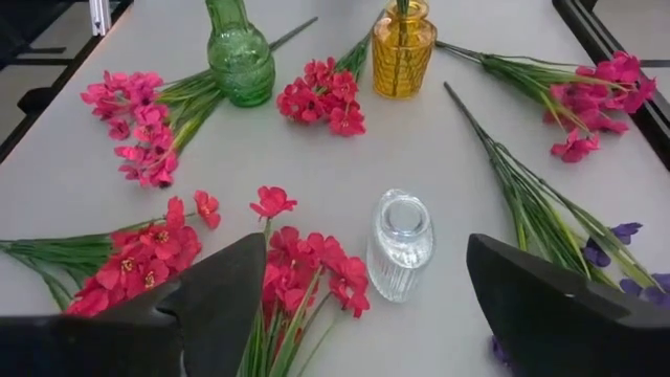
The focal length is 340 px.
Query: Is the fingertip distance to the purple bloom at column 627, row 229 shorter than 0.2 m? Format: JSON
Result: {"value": false}
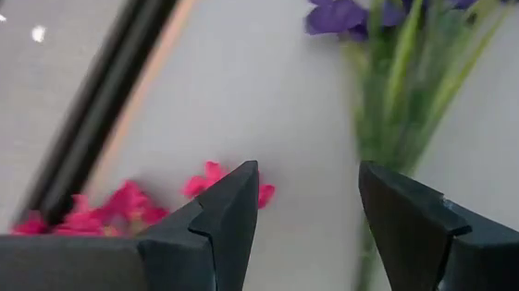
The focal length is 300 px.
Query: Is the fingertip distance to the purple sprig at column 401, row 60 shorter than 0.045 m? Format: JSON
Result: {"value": false}
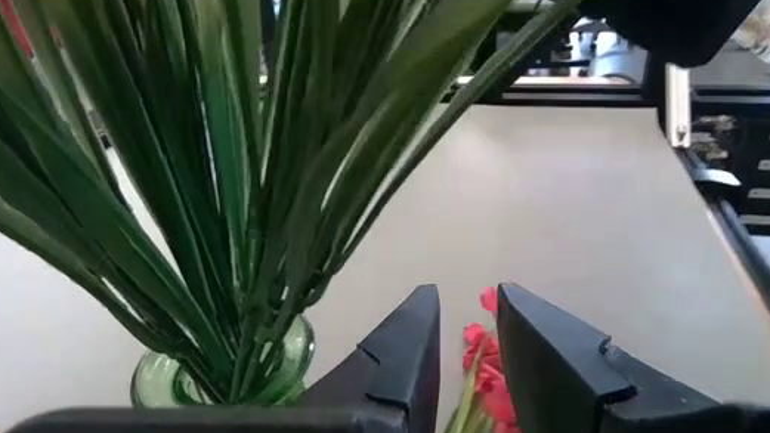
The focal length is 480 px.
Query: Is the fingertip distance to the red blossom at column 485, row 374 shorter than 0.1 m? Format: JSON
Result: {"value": false}
